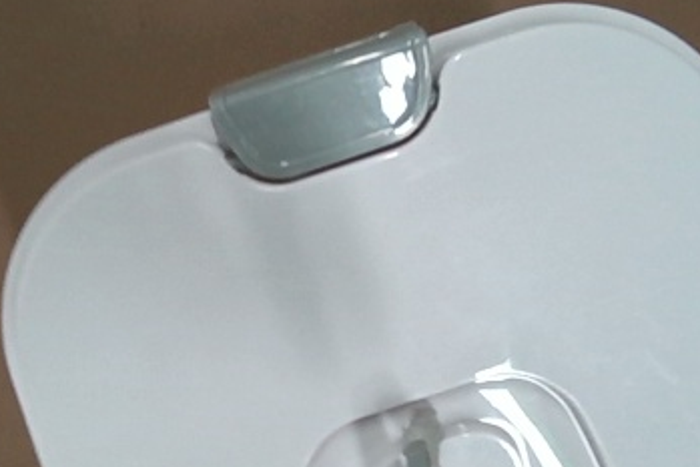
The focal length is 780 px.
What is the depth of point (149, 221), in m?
0.230
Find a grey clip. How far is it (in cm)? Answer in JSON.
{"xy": [333, 107], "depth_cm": 22.3}
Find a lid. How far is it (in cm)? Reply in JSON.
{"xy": [524, 311], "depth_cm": 23.1}
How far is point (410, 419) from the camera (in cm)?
23.6
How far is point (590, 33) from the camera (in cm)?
22.2
